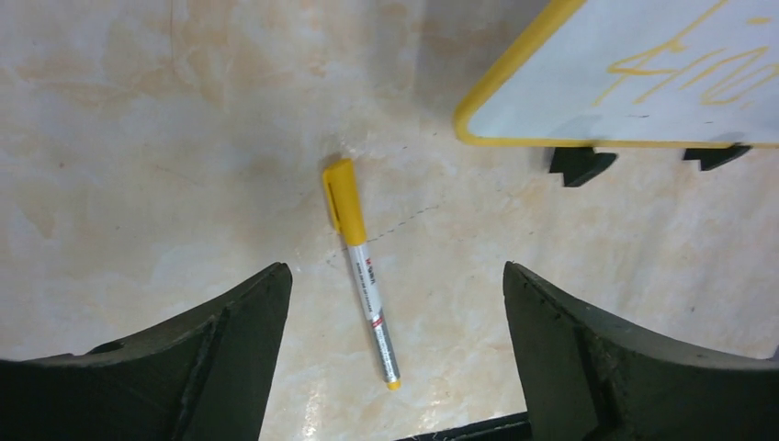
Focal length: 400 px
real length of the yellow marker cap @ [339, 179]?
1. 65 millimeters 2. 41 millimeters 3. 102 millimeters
2

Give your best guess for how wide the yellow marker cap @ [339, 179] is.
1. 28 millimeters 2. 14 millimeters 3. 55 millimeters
2

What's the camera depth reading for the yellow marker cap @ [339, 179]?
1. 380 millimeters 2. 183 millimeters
2

